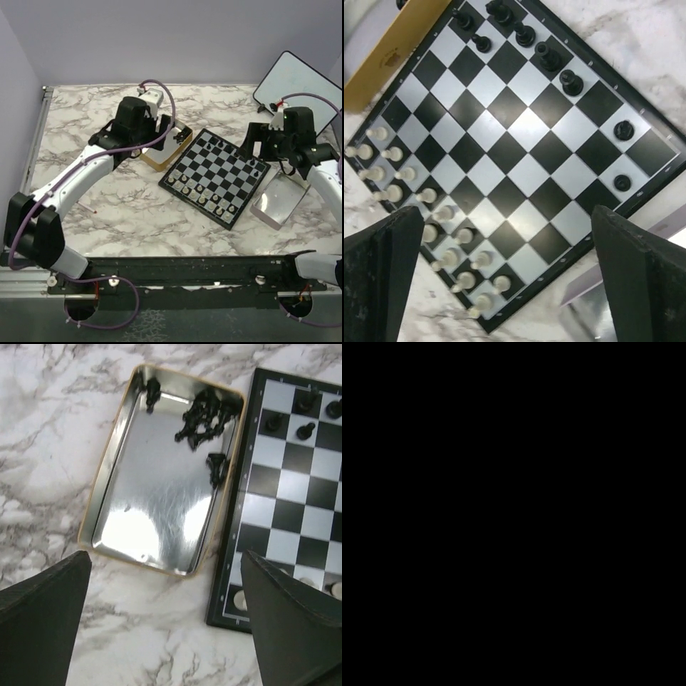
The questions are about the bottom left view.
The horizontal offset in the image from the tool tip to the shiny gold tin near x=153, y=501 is 2.0 centimetres to the left.
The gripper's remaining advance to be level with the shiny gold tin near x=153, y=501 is 14.8 centimetres.
